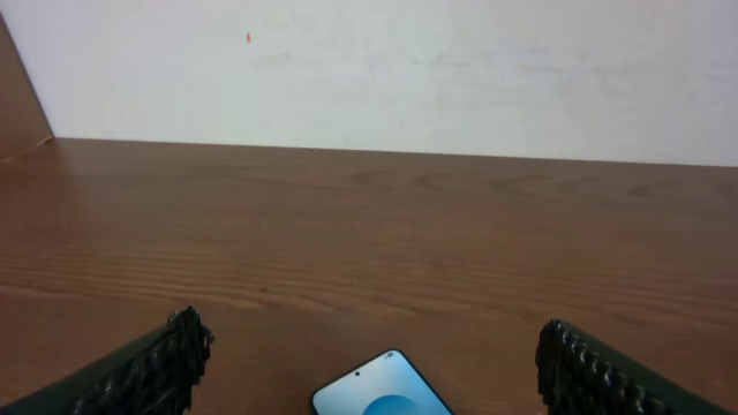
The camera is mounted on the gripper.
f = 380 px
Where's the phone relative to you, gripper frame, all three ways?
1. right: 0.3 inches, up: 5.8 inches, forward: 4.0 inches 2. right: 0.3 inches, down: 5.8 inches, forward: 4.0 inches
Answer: 2
